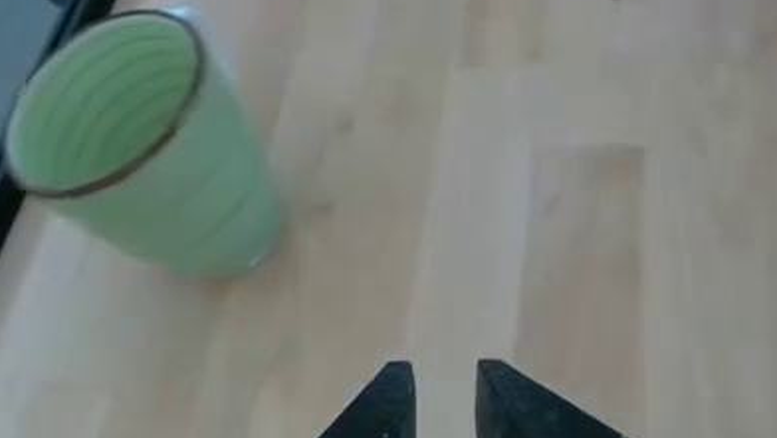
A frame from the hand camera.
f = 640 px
- side shift to align with the green mug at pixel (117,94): 125 mm left.
- tool tip to the green mug along axis: 190 mm.
